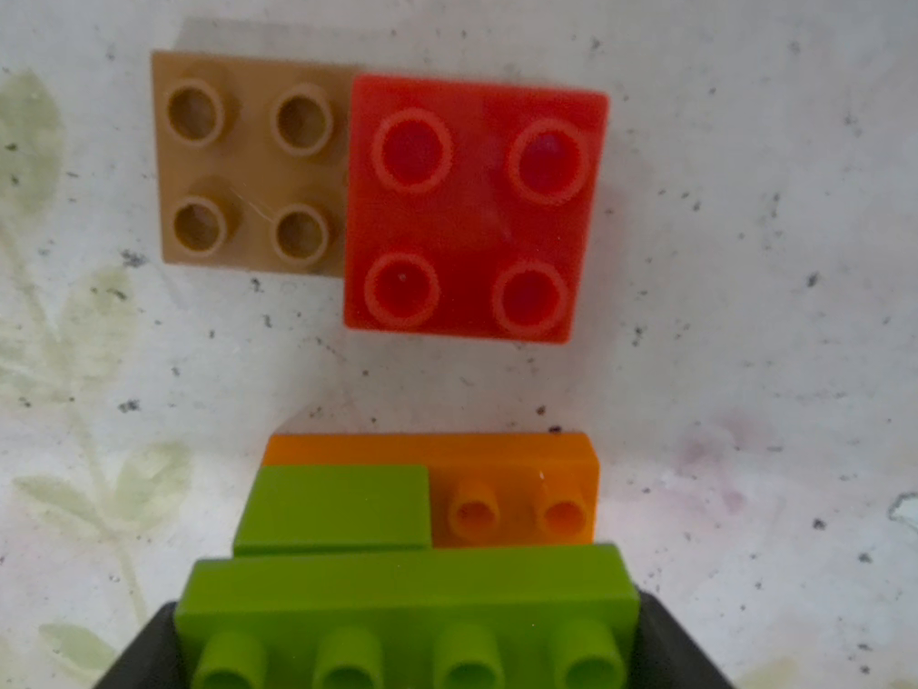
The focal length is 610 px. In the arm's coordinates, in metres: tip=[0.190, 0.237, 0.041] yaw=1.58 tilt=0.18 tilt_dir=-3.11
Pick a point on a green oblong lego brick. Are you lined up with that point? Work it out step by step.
Green oblong lego brick: at (406, 658)
Going straight down, the gripper lands at: (404, 632)
Offset right in the image ≈ 0.001 m
Offset up in the image ≈ 0.005 m, ignoring height (the point only appears below the landing spot because of the viewpoint)
Image right, in the arm's axes = (cos(yaw), sin(yaw)) = (cos(1.58), sin(1.58)) = (-0.009, 1.000)
Image up, in the arm's axes = (-sin(yaw), cos(yaw)) = (-1.000, -0.009)
Move = offset right × image right + offset up × image up = 0.001 × (-0.009, 1.000) + 0.005 × (-1.000, -0.009) = (-0.005, 0.001) m
New position = tip + move = (0.190, 0.237) + (-0.005, 0.001) = (0.185, 0.238) m
Distance to move = √((-0.005)² + 0.001²) = 0.005 m
Lined up (within 0.02 m)? 0.005 < 0.02, so yes
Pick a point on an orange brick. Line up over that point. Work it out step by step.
Orange brick: at (518, 477)
Going straight down, the gripper lands at: (404, 632)
Offset right in the image ≈ 0.021 m
Offset up in the image ≈ 0.012 m
Image right, in the arm's axes = (cos(yaw), sin(yaw)) = (cos(1.58), sin(1.58)) = (-0.009, 1.000)
Image up, in the arm's axes = (-sin(yaw), cos(yaw)) = (-1.000, -0.009)
Move = offset right × image right + offset up × image up = 0.021 × (-0.009, 1.000) + 0.012 × (-1.000, -0.009) = (-0.012, 0.021) m
New position = tip + move = (0.190, 0.237) + (-0.012, 0.021) = (0.178, 0.258) m
Distance to move = √((-0.012)² + 0.021²) = 0.024 m
Lined up to begin with (within 0.02 m)? 0.024 ≥ 0.02, so no
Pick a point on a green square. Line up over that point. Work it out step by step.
Green square: at (333, 504)
Going straight down, the gripper lands at: (404, 632)
Offset right in the image ≈ -0.012 m
Offset up in the image ≈ 0.013 m
Image right, in the arm's axes = (cos(yaw), sin(yaw)) = (cos(1.58), sin(1.58)) = (-0.009, 1.000)
Image up, in the arm's axes = (-sin(yaw), cos(yaw)) = (-1.000, -0.009)
Move = offset right × image right + offset up × image up = -0.012 × (-0.009, 1.000) + 0.013 × (-1.000, -0.009) = (-0.013, -0.012) m
New position = tip + move = (0.190, 0.237) + (-0.013, -0.012) = (0.177, 0.225) m
Distance to move = √((-0.013)² + (-0.012)²) = 0.018 m
Lined up to begin with (within 0.02 m)? 0.018 < 0.02, so yes
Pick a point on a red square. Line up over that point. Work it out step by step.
Red square: at (475, 208)
Going straight down, the gripper lands at: (404, 632)
Offset right in the image ≈ 0.010 m
Offset up in the image ≈ 0.062 m
Image right, in the arm's axes = (cos(yaw), sin(yaw)) = (cos(1.58), sin(1.58)) = (-0.009, 1.000)
Image up, in the arm's axes = (-sin(yaw), cos(yaw)) = (-1.000, -0.009)
Move = offset right × image right + offset up × image up = 0.010 × (-0.009, 1.000) + 0.062 × (-1.000, -0.009) = (-0.062, 0.009) m
New position = tip + move = (0.190, 0.237) + (-0.062, 0.009) = (0.128, 0.246) m
Distance to move = √((-0.062)² + 0.009²) = 0.063 m
Lined up to begin with (within 0.02 m)? 0.063 ≥ 0.02, so no
